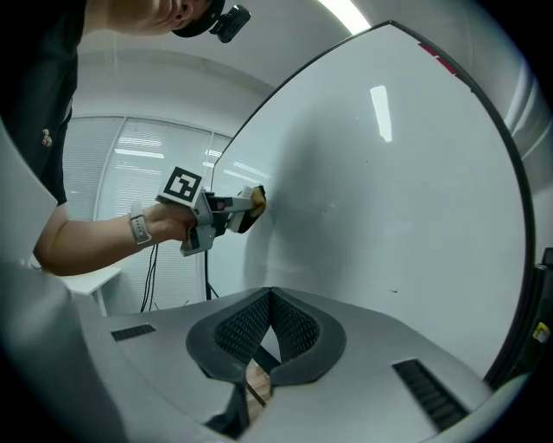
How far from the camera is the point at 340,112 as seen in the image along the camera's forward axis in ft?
0.62

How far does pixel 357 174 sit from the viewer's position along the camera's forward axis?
0.17 metres

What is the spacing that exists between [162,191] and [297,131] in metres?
0.30

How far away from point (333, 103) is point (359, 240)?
26.9 centimetres

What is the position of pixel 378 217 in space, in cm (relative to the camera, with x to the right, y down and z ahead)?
(13.5, -0.3, 14.5)

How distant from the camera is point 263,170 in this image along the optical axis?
36.7cm

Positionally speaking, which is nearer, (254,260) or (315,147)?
(315,147)

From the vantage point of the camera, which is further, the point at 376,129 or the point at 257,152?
the point at 257,152

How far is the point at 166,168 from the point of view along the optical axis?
98.2 cm

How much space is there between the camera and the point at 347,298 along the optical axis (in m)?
0.16

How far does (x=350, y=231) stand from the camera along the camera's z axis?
0.576 ft

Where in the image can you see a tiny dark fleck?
(393, 292)

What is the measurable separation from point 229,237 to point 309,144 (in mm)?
450

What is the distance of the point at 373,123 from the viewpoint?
0.15 meters

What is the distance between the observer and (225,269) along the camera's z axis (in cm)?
54.3

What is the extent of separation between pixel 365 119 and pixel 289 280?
0.33 metres

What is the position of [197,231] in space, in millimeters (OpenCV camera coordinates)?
(-141, 20, 213)

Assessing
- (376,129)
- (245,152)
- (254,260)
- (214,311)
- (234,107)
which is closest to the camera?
(214,311)
